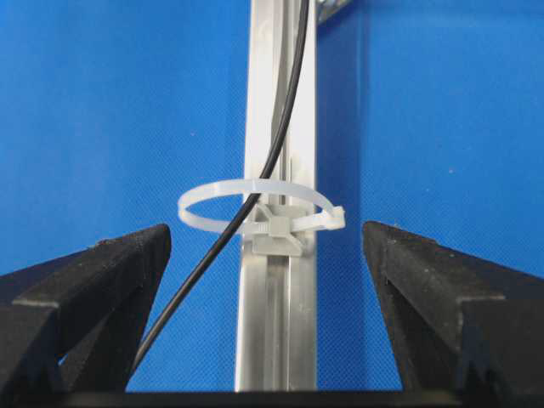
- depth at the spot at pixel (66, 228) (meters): 0.245
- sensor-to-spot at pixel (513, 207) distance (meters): 0.247
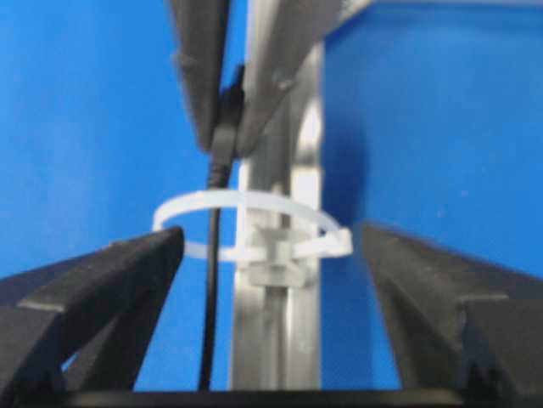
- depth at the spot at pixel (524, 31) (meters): 0.265
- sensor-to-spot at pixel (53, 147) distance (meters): 0.240
